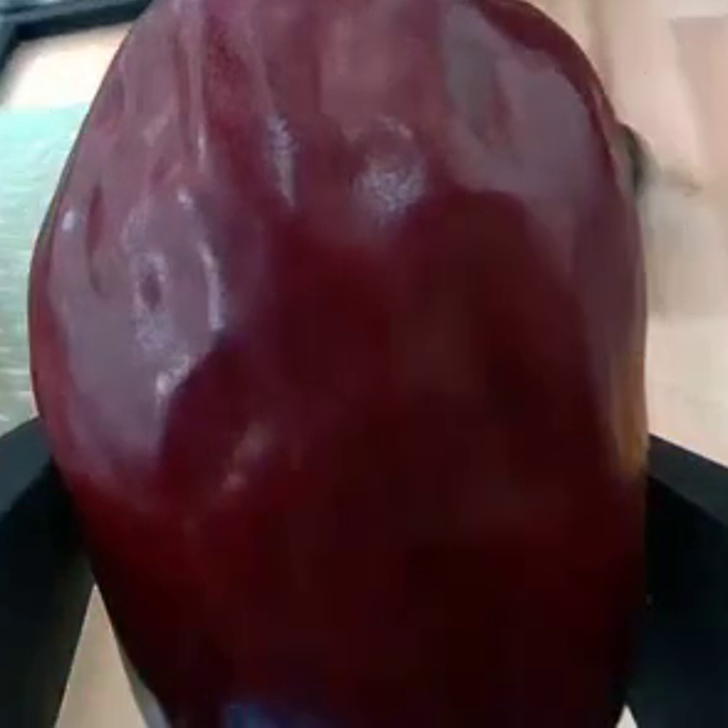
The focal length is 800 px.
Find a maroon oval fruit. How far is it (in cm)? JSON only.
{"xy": [347, 308], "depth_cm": 6.5}
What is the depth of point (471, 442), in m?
0.07
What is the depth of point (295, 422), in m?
0.07
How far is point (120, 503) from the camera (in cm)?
7.3
